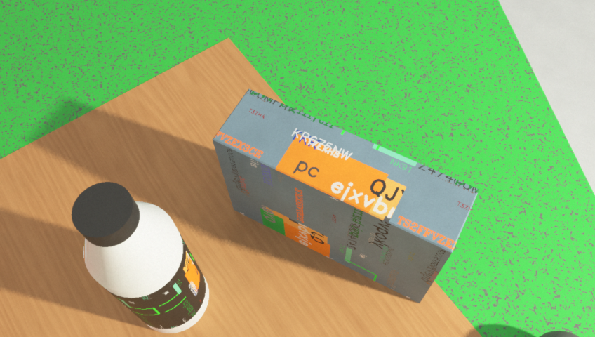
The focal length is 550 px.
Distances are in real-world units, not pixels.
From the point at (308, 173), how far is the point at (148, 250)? about 10.3 centimeters
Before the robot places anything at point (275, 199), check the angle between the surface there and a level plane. about 90 degrees
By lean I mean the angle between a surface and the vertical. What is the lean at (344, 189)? about 90 degrees
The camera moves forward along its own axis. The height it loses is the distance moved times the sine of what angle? about 61 degrees
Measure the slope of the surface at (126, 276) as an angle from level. about 67 degrees
